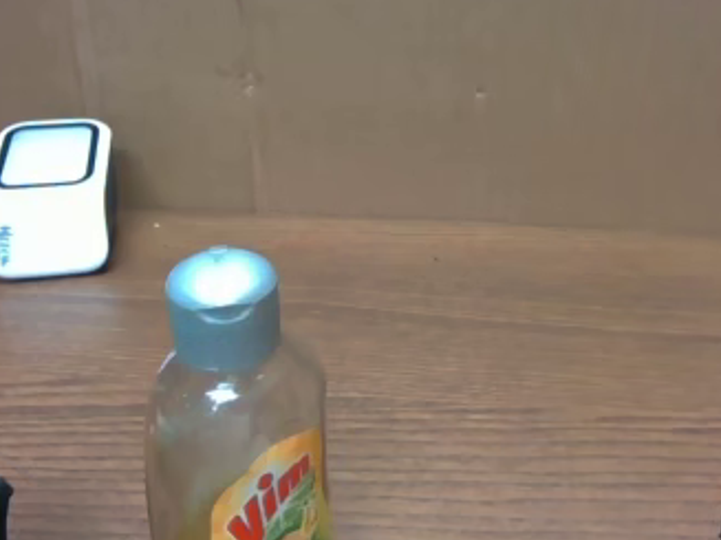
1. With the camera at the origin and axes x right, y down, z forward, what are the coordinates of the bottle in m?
-0.042, 0.051, 0.204
